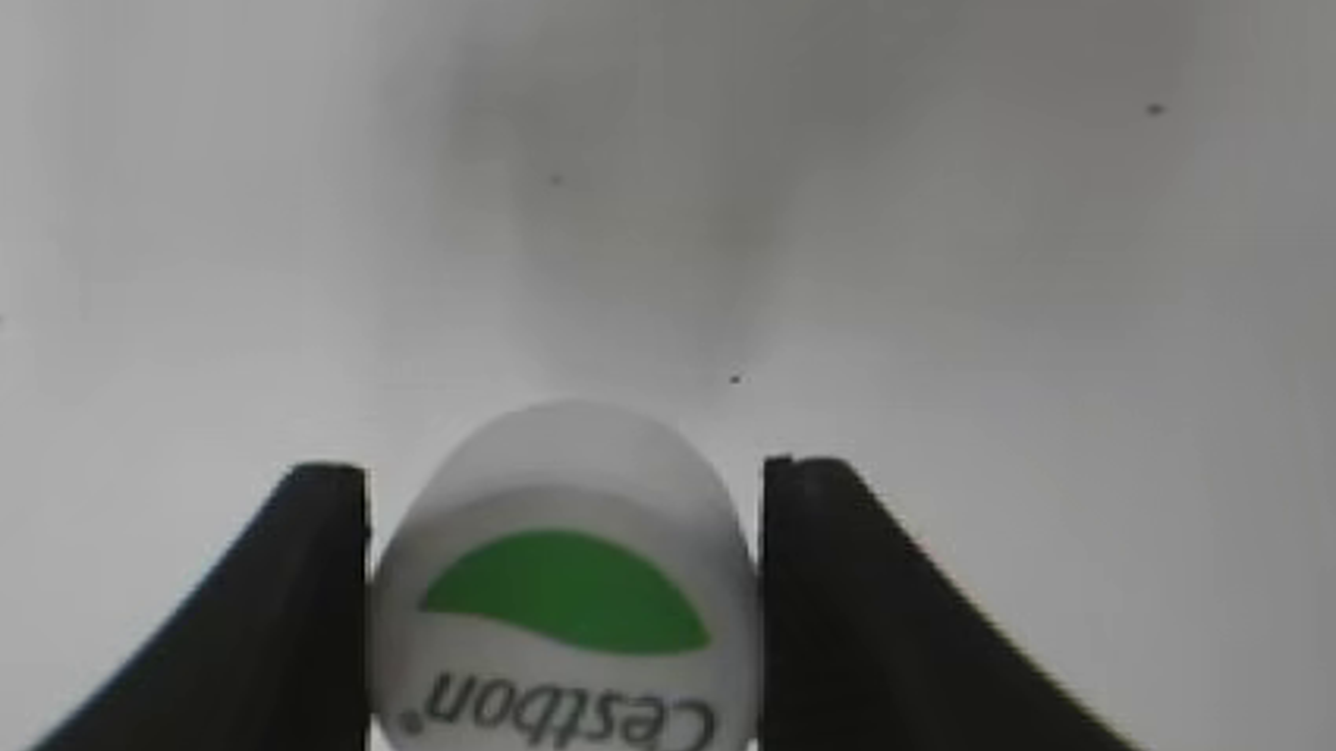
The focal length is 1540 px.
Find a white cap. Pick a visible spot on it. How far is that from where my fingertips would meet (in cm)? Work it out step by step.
Where the fingertips would meet: pixel (570, 577), depth: about 12.1 cm
White cap: pixel (564, 626), depth: about 10.5 cm
Forward = object depth - fingertip depth = 10.5 - 12.1 = -1.6 cm
Right of the fingertips: about 0.0 cm
Down from the fingertips: about 0.0 cm
Distance = sqrt(forward^2 + right^2 + down^2) = sqrt((-1.6)^2 + 0.0^2 + 0.0^2) = 1.6 cm
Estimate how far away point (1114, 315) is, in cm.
15.3
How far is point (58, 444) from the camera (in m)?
0.166
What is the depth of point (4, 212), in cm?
16.1
